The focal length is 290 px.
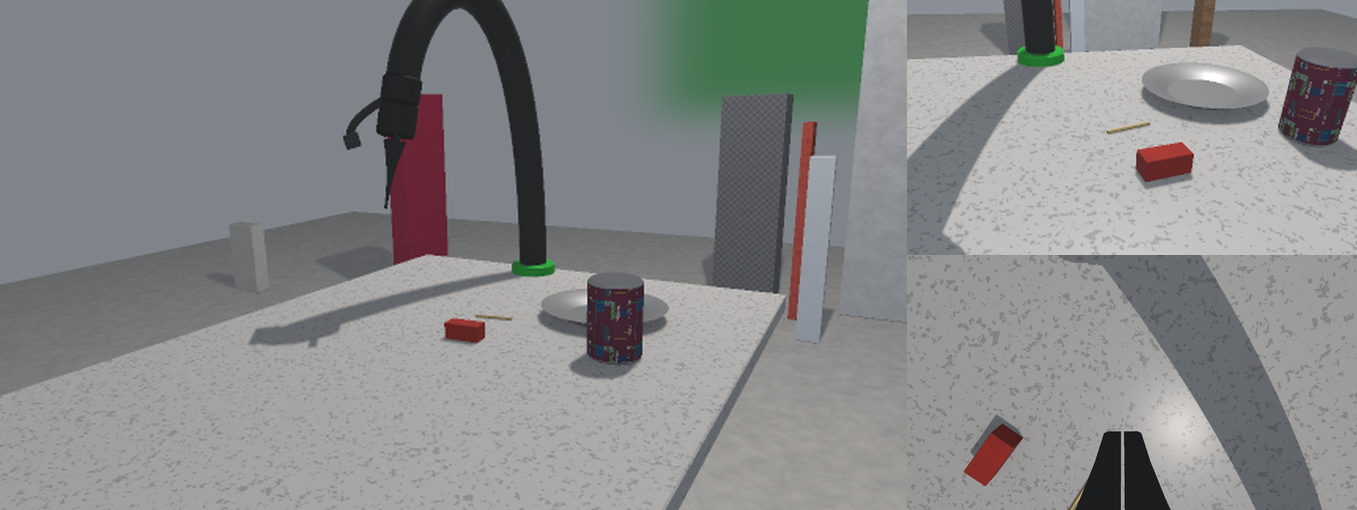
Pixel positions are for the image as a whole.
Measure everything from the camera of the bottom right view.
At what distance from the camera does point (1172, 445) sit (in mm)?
305

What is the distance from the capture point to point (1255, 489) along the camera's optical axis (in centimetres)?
31.4

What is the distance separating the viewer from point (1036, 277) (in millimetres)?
268

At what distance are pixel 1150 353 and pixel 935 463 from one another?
0.268 meters

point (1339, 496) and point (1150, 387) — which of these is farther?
point (1339, 496)

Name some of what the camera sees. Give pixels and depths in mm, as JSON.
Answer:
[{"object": "block", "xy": [993, 454], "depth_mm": 286}]

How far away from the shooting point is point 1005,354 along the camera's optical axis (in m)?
0.287

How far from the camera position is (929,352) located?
0.948 ft

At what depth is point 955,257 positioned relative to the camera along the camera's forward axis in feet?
0.874

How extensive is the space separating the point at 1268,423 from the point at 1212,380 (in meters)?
0.075

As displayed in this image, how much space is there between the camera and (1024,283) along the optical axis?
0.270 metres

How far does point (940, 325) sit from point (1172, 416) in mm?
248

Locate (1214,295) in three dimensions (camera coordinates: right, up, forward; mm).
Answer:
(77, 81, 267)

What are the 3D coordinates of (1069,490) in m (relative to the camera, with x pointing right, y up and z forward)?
(-0.070, -0.122, 0.322)

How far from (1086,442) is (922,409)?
0.580 feet

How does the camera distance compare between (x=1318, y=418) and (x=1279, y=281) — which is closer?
(x=1279, y=281)

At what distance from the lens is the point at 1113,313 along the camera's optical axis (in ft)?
0.898

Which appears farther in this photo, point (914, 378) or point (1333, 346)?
point (914, 378)
